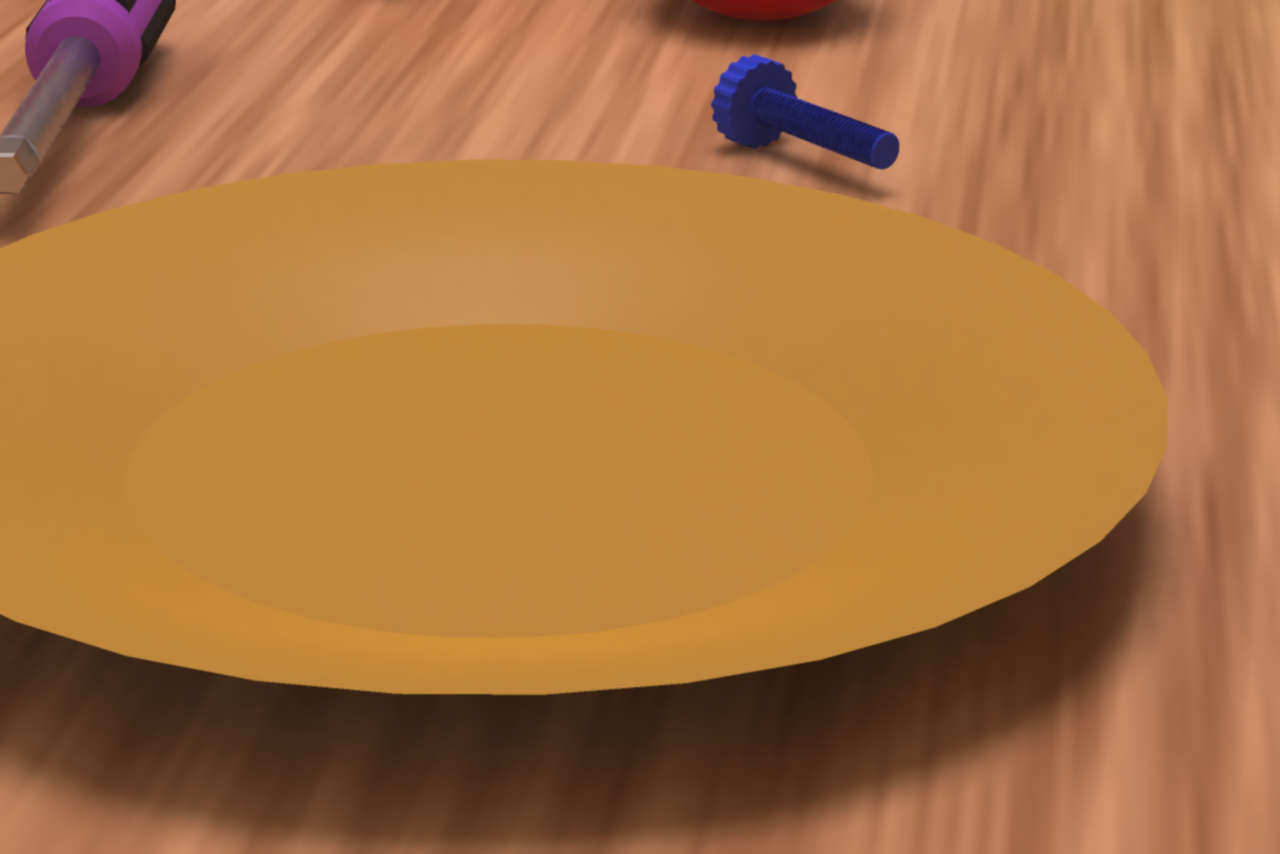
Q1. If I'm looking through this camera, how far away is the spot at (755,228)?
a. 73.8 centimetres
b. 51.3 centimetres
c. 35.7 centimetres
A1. b

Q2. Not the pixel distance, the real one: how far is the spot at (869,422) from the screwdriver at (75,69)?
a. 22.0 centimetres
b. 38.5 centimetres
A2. a

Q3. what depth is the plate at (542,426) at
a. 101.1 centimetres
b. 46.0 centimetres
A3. b

